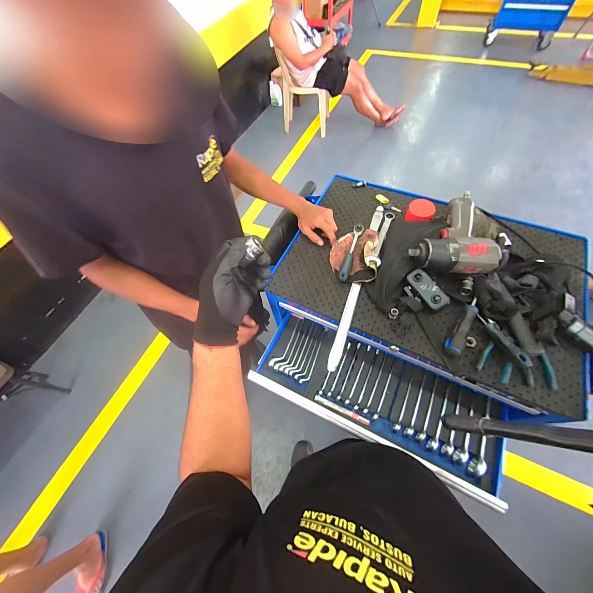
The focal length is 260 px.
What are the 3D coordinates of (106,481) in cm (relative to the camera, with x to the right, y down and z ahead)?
(-96.4, 93.9, 131.8)

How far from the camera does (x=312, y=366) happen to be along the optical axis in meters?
0.706

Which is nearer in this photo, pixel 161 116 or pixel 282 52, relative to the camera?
pixel 161 116

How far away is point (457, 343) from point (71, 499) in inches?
73.16

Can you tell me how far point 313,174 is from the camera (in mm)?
2283

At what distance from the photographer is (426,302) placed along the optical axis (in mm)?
554

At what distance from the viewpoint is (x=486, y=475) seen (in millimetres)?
573

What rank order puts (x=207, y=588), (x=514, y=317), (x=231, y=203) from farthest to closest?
(x=231, y=203), (x=514, y=317), (x=207, y=588)

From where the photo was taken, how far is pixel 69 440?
1.541 metres

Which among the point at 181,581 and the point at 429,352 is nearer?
the point at 181,581

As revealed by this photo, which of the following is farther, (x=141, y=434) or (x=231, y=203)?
(x=141, y=434)

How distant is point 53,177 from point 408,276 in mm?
658

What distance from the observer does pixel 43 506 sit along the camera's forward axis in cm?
127.0

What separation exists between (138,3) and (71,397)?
1.921m

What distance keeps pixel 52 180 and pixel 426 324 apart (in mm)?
708

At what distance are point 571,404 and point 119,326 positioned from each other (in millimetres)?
2091

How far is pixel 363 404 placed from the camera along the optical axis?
0.650 metres

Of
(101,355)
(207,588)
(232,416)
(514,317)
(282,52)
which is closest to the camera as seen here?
(207,588)

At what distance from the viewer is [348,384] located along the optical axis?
67.2 cm

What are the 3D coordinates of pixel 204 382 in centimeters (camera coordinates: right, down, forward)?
(-12.5, 11.7, 35.1)

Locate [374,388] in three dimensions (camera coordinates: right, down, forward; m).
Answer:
(0.199, 0.236, 0.665)

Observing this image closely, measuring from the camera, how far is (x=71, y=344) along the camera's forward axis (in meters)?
1.607

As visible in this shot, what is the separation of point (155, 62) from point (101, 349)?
176.3cm
